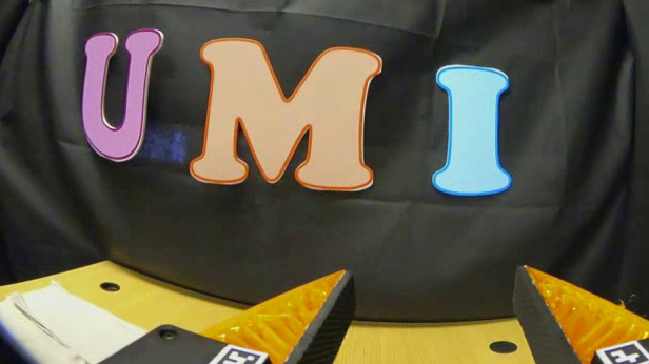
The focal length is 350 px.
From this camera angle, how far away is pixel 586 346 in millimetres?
70

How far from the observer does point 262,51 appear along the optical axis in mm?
632

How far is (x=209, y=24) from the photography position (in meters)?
0.63

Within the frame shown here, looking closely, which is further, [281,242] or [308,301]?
[281,242]

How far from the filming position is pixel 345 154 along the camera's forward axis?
2.101 feet

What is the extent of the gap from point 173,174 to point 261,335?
640mm

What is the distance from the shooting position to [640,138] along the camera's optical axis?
0.62 meters

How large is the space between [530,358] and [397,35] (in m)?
0.79

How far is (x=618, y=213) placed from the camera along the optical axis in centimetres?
61.9

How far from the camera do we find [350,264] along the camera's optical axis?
0.65 metres

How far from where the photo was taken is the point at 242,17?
0.63 m

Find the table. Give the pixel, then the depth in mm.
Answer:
[412, 351], 560 mm

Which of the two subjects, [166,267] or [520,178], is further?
[166,267]

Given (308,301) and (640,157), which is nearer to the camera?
(308,301)

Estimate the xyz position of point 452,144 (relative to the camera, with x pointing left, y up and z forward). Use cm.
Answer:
(-25.2, 8.2, 62.7)

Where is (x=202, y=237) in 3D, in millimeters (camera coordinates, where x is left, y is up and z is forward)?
(268, -139, 689)

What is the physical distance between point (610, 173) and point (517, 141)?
296mm

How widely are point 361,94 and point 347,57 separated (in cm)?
9.3
